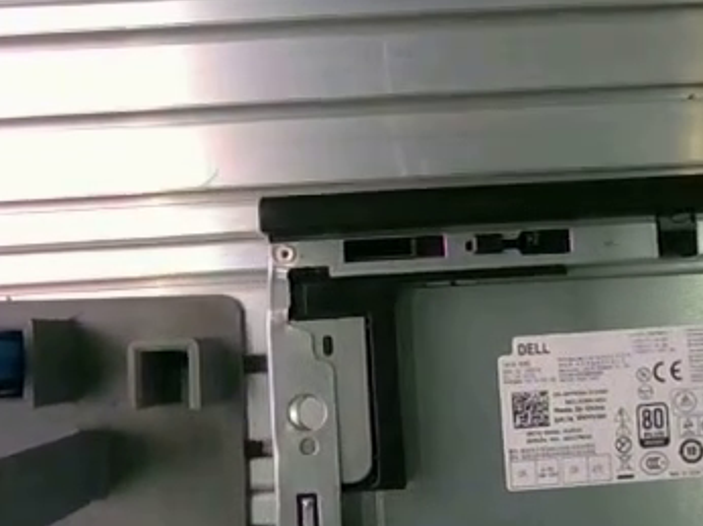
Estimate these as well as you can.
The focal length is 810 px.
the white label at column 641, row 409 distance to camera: 216 millimeters.
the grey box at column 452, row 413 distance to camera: 218 millimeters.
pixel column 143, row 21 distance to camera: 399 millimeters.
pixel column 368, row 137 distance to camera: 387 millimeters.
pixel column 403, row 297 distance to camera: 220 millimeters.
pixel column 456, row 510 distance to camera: 217 millimeters.
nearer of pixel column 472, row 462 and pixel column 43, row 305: Pixel column 472, row 462.
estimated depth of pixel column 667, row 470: 214 millimeters.
